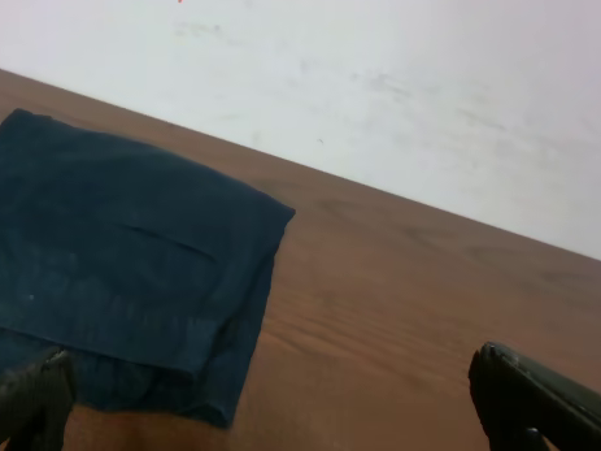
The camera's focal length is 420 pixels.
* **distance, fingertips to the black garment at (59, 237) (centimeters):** 23.6
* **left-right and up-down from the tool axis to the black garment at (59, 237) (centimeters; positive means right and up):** -14.4, -6.3
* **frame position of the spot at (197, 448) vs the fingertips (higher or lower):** lower
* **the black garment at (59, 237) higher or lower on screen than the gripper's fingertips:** higher
